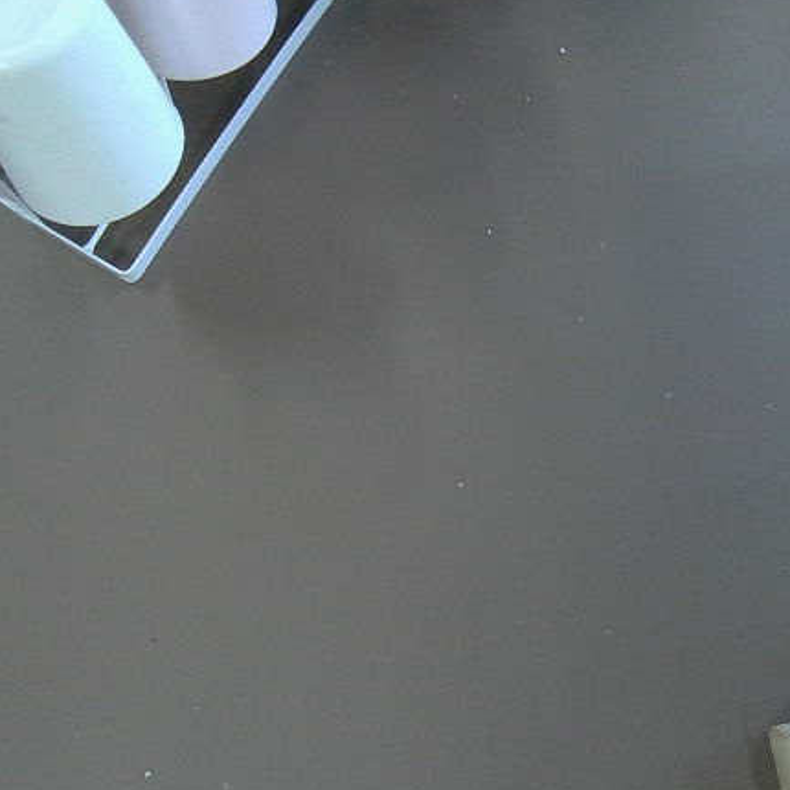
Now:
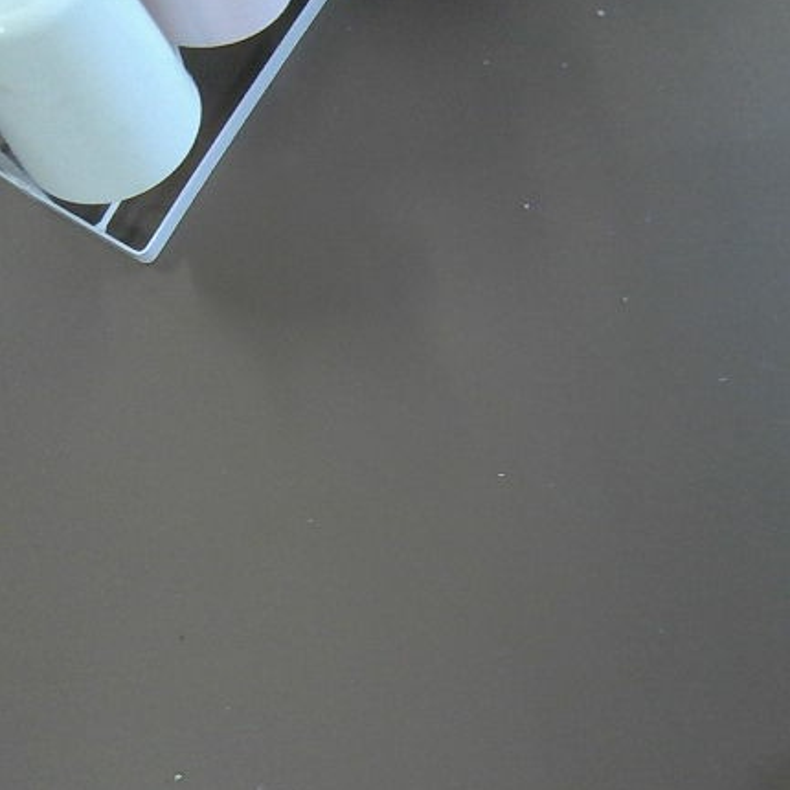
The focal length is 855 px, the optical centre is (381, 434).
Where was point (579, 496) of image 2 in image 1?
[533, 505]
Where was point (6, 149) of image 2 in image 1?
[1, 174]
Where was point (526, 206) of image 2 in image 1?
[487, 233]
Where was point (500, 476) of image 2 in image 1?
[459, 486]
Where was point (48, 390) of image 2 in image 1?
[36, 400]
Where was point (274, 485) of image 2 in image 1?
[248, 492]
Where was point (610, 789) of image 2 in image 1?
[558, 779]
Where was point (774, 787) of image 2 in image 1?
[711, 779]
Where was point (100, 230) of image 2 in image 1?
[87, 251]
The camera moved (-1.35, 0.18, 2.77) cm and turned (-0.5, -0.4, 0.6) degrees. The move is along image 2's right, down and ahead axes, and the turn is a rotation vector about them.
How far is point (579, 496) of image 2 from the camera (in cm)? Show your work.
In image 1: (533, 505)
Lens distortion: small
Without the rotation = (533, 505) rotated by (0.5, 0.4, -0.6) degrees = (540, 496)
Disparity in x = 540 - 579 = -39 px
Pixels from centre = 540 - 381 = 159 px
Depth = (focal length · move right - pixels from centre · move ahead) / disparity = (855 · (-1.35) - 159 · 2.77) / (-39) = (-1154.25 - 440.43) / (-39) = -1594.68 / (-39) = 40.9 cm
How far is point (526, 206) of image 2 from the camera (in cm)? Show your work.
In image 1: (487, 233)
Lens distortion: small
Without the rotation = (487, 233) rotated by (0.5, 0.4, -0.6) degrees = (491, 224)
Disparity in x = 491 - 526 = -35 px
Pixels from centre = 491 - 381 = 110 px
Depth = (focal length · move right - pixels from centre · move ahead) / disparity = (855 · (-1.35) - 110 · 2.77) / (-35) = (-1154.25 - 304.7) / (-35) = -1458.95 / (-35) = 41.7 cm
